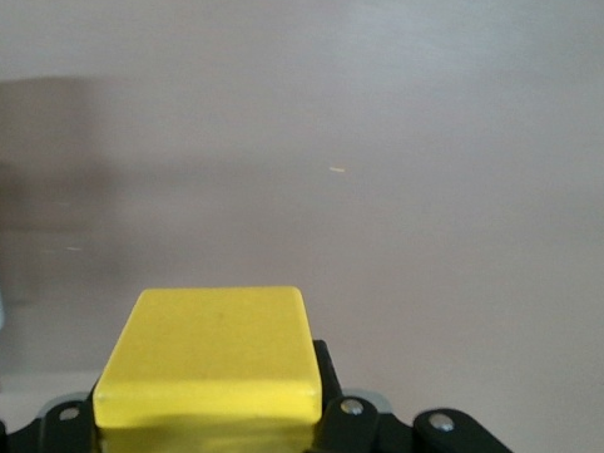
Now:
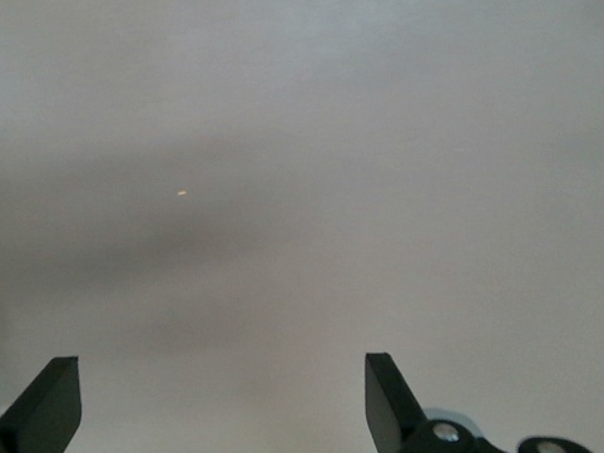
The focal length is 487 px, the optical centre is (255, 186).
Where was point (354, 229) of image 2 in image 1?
[511, 231]
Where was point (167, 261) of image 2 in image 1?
[307, 239]
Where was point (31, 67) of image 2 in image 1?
[205, 18]
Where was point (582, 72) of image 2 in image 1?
out of view
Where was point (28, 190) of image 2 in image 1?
[176, 145]
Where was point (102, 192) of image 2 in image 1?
[253, 158]
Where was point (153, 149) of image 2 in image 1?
[316, 120]
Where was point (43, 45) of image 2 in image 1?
out of view
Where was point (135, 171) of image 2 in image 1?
[293, 140]
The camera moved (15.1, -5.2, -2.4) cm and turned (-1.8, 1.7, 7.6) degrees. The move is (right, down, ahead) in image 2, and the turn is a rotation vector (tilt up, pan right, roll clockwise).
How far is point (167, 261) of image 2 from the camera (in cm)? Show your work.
Same point in image 1: (307, 239)
Lens distortion: small
Corrected for the turn = (307, 239) rotated by (1.8, -1.7, -7.6) degrees = (298, 217)
Parallax in x = 298 - 167 = 131 px
Pixels from centre = 298 - 255 = 43 px
Depth = (focal length · move right - pixels from centre · move ahead) / parallax = (487 · 15.1 - 43 · (-2.4)) / 131 = (7353.7 - (-103.2)) / 131 = 7456.9 / 131 = 56.9 cm
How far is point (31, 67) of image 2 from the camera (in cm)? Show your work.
Same point in image 1: (205, 18)
Lens distortion: small
Corrected for the turn = (205, 18) rotated by (1.8, -1.7, -7.6) degrees = (167, 9)
Parallax in x = 167 - 31 = 136 px
Pixels from centre = 167 - 255 = -88 px
Depth = (focal length · move right - pixels from centre · move ahead) / parallax = (487 · 15.1 - (-88) · (-2.4)) / 136 = (7353.7 - 211.2) / 136 = 7142.5 / 136 = 52.5 cm
